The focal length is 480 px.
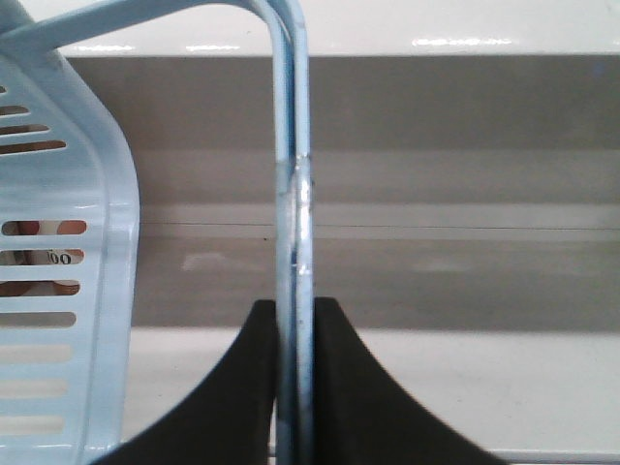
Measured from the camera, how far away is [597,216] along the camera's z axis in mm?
577

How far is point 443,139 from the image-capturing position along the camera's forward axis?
0.512 meters

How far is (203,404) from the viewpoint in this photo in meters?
0.073

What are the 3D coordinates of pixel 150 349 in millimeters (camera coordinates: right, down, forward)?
(-142, 137, 458)

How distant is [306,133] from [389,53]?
5.62 inches

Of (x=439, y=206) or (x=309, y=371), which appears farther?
(x=439, y=206)

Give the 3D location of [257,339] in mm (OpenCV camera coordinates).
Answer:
(-8, 26, 94)

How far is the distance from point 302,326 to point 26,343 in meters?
0.209

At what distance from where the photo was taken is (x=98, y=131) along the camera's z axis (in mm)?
248

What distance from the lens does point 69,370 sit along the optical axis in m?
0.244

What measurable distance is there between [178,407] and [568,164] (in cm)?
56.4

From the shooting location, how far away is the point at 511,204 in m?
0.565

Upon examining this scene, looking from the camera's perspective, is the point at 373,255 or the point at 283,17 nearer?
the point at 283,17

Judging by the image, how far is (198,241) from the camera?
0.593 metres

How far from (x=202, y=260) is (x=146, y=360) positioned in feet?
0.487

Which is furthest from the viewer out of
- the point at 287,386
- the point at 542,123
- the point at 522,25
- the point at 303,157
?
the point at 542,123

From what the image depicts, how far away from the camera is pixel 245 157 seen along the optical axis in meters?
0.530

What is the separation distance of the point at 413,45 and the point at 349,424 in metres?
0.209

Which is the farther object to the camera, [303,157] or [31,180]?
[31,180]

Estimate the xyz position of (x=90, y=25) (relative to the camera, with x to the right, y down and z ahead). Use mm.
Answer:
(-77, -66, 179)

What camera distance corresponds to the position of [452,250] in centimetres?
57.2

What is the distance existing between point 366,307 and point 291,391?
1.368 feet

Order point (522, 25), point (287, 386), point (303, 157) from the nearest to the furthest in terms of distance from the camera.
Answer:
point (287, 386) < point (303, 157) < point (522, 25)
